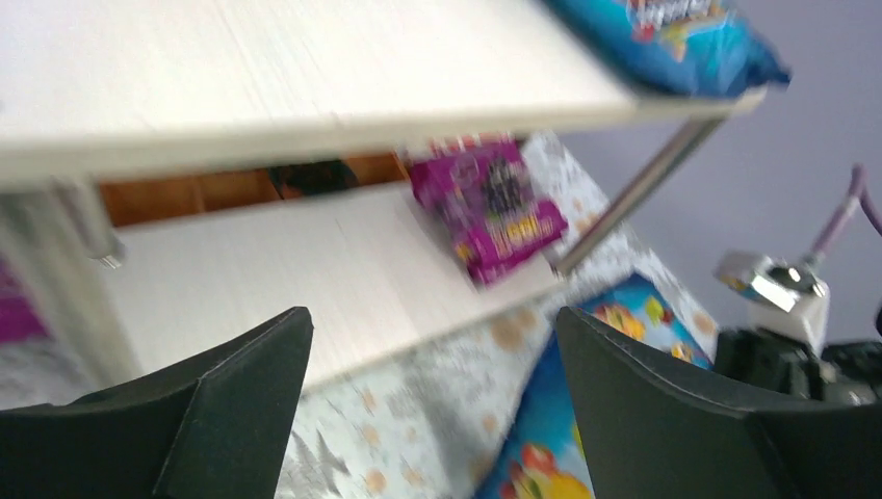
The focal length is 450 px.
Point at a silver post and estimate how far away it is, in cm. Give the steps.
Position in the image: (53, 269)
Edge pixels: (31, 303), (96, 271)
Apparent size = √((96 - 31)² + (303 - 271)²) = 72 px
Physical size ≈ 2.9 cm
Depth = focal length · physical size / apparent size = 450 · 2.9 / 72 = 18.1 cm
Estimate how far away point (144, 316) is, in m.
0.368
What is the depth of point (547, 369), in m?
0.350
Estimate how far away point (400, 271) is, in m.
0.487
